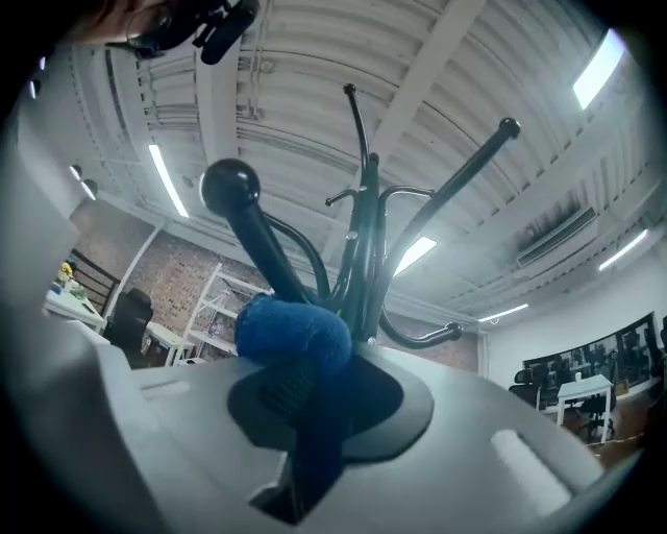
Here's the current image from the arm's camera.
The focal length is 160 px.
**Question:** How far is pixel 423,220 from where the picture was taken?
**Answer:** It's about 0.13 m away.

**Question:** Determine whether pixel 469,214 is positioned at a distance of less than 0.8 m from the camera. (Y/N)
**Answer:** N

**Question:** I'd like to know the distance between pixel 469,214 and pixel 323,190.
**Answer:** About 1.84 m apart.

